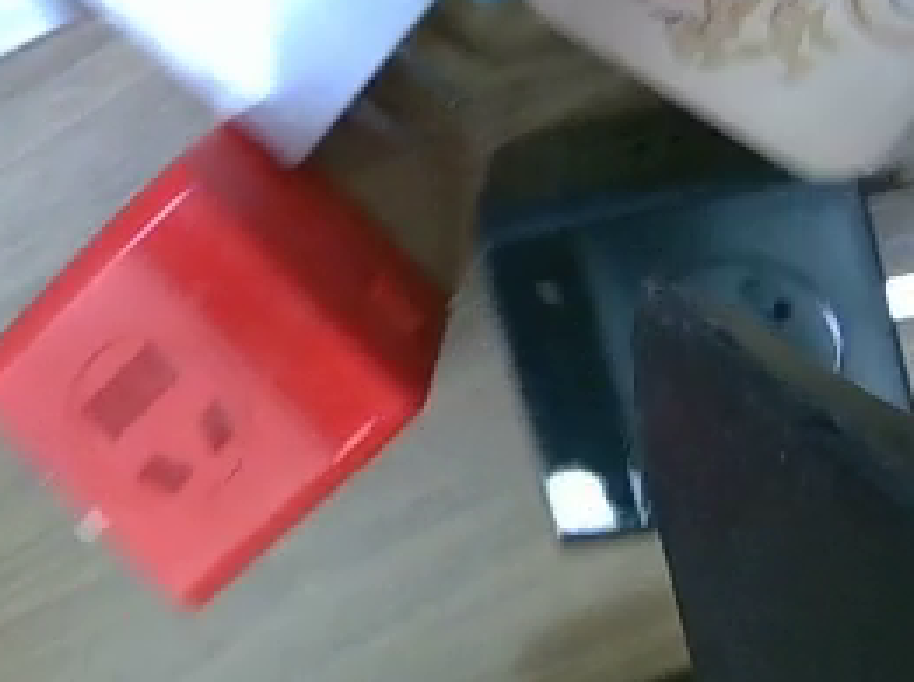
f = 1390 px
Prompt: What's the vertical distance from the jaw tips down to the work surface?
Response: To bring its tips level with the work surface, the hand must descend 12.5 centimetres.

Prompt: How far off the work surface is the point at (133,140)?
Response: Measured up from the work surface, the point at (133,140) is at 0.0 centimetres.

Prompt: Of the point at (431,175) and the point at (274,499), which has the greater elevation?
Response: The one that's higher is the point at (274,499).

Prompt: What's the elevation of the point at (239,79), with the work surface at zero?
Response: Relative to the work surface, the height of the point at (239,79) is 2.6 centimetres.

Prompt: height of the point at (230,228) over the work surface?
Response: The point at (230,228) is 5.4 centimetres above the work surface.

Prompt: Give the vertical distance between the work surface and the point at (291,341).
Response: The point at (291,341) is 5.8 centimetres above the work surface.

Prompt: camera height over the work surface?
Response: The camera is 26.4 centimetres above the work surface.

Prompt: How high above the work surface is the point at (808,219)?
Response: The point at (808,219) is 5.9 centimetres above the work surface.

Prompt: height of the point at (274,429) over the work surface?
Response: Measured up from the work surface, the point at (274,429) is at 5.9 centimetres.

